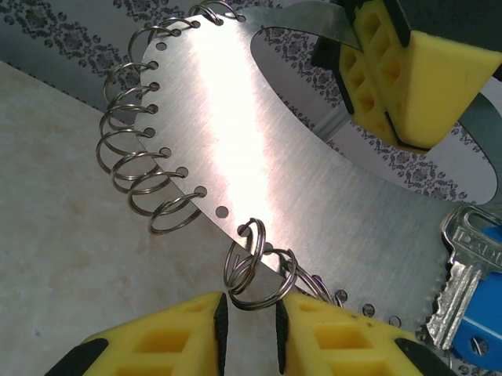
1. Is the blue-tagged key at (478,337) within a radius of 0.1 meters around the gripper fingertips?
yes
